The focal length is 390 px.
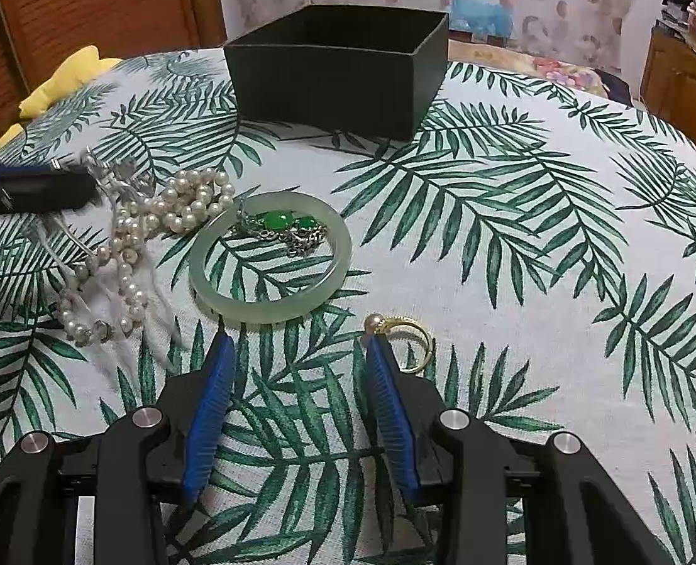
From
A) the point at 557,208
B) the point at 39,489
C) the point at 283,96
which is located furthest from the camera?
the point at 283,96

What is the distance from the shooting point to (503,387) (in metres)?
0.127

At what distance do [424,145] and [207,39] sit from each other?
4.765 ft

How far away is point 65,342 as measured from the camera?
0.138 metres

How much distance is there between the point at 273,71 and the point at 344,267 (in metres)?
0.142

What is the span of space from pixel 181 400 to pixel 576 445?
0.093m

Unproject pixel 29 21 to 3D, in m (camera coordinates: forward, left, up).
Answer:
(0.538, 0.771, 0.638)

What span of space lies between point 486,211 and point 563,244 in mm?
43

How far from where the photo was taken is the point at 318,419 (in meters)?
0.123

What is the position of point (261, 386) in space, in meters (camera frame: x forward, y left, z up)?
(0.130, 0.029, -0.037)

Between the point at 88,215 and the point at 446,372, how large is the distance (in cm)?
21.2

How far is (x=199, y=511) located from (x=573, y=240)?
0.637 feet

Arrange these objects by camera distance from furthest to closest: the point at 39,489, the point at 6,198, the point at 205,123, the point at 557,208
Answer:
1. the point at 205,123
2. the point at 557,208
3. the point at 6,198
4. the point at 39,489

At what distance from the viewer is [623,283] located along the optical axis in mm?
150

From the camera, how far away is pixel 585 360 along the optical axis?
5.09 inches

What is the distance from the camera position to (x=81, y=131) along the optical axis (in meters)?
0.274

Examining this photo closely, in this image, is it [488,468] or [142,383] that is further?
[142,383]

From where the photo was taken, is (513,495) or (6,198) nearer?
(513,495)

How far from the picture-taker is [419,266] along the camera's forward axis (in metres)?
0.163

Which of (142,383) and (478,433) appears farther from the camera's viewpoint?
(142,383)

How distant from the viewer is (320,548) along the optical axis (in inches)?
3.76

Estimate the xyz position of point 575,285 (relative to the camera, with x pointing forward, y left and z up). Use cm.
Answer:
(15.2, -10.2, -0.3)

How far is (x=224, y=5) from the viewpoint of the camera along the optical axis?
6.172 ft
